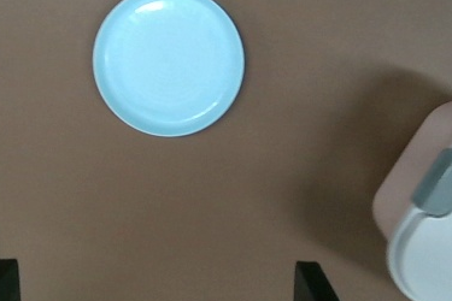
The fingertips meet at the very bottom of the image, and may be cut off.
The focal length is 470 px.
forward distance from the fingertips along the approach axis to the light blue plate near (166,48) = 0.43 m
